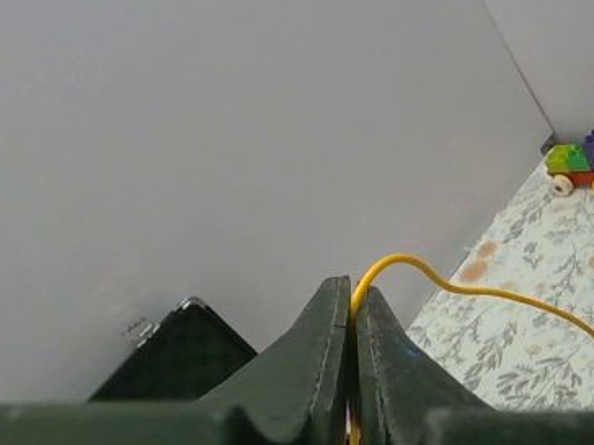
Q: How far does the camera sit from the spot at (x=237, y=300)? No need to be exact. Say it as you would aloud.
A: Sixty-nine centimetres.
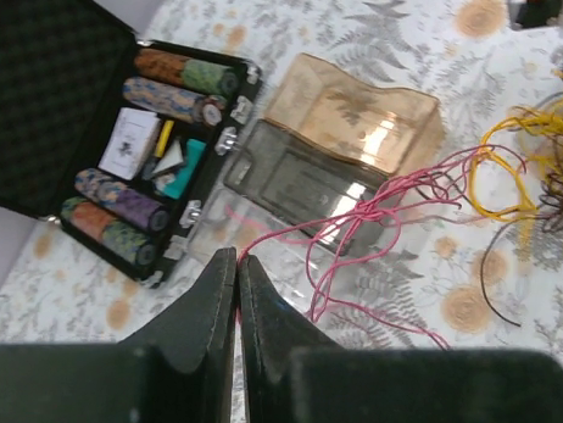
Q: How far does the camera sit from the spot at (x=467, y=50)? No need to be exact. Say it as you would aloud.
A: Forty-nine centimetres.
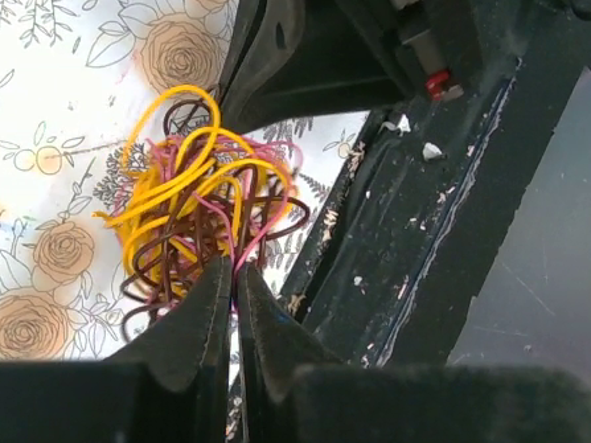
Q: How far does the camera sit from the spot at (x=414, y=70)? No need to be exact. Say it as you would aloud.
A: Seventeen centimetres.
